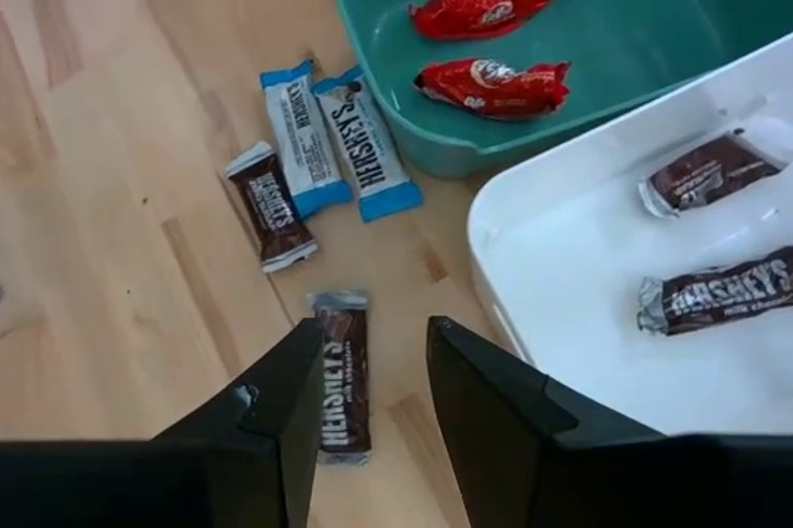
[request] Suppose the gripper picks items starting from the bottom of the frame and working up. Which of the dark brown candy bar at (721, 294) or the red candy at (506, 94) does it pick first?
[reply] the dark brown candy bar
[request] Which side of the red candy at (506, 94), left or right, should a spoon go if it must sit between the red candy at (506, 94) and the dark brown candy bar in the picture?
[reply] right
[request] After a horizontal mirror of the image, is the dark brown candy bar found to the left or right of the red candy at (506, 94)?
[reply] left
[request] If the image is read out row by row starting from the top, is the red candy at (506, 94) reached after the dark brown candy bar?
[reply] no
